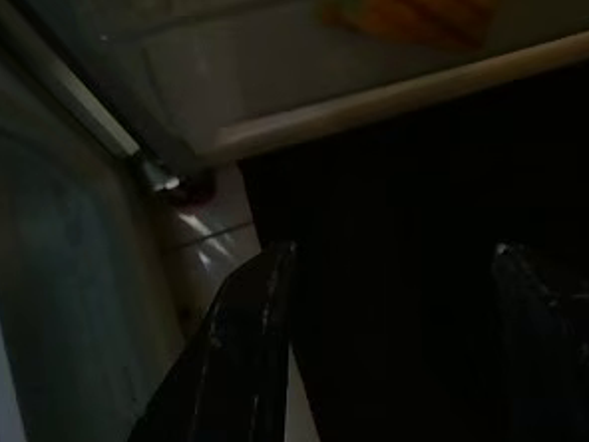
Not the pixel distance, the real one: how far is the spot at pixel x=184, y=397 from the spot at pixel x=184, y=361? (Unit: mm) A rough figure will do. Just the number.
7
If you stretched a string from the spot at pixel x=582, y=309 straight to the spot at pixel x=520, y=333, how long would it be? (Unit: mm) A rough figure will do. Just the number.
13
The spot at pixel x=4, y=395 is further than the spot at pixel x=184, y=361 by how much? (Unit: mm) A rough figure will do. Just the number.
228
